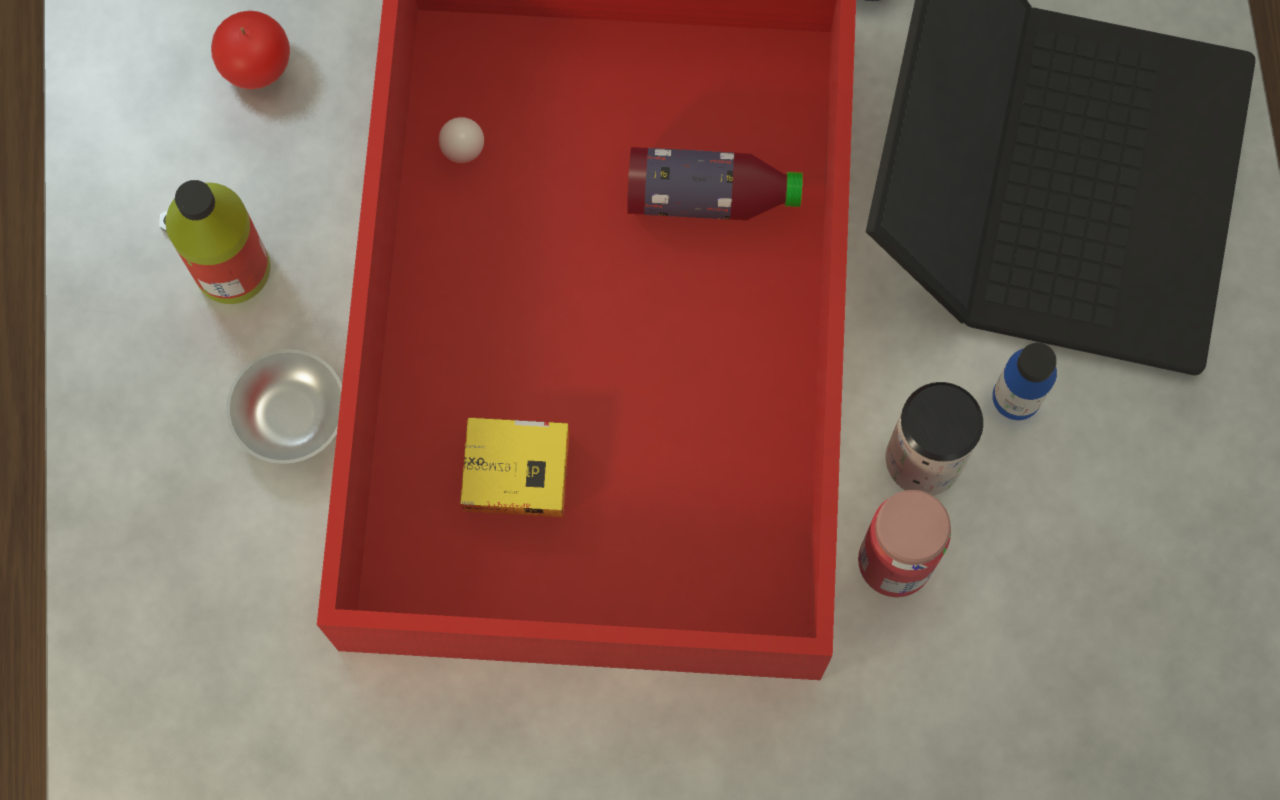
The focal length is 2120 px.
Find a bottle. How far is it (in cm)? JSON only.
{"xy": [1025, 381], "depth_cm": 173.5}
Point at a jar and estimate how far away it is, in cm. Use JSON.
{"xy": [904, 543], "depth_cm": 164.7}
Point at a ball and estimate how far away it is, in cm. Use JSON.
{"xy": [461, 140], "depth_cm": 184.7}
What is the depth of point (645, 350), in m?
1.832
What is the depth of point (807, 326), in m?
1.837
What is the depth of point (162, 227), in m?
1.858
